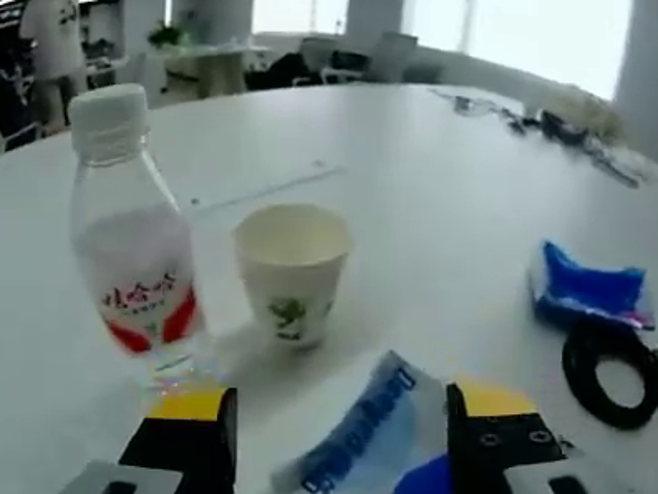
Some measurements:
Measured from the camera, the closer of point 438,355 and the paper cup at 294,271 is the paper cup at 294,271.
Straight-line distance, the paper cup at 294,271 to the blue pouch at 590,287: 27.4 centimeters.
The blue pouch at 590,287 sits 26.1 centimeters from the camera.
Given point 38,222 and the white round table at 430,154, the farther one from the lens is the white round table at 430,154.
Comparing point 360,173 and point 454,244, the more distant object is point 360,173.
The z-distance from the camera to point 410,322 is 26.5 centimeters.
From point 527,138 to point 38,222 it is 109.9 centimeters.
